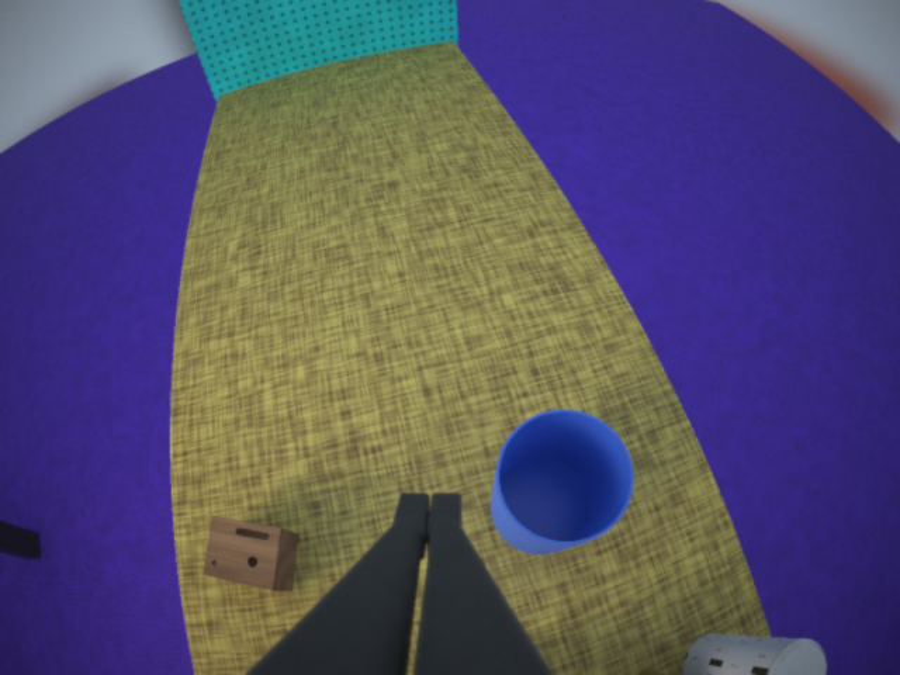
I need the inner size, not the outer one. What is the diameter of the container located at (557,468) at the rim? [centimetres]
8.6

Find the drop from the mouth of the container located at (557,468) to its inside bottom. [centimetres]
10.5

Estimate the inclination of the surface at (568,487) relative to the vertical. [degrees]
90

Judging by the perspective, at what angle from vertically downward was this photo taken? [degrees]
31

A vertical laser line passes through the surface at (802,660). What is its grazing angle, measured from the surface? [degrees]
90

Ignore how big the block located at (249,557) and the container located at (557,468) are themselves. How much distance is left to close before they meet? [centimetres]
16.7

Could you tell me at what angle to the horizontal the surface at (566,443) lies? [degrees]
89

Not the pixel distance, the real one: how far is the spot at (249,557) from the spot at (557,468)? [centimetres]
26.8

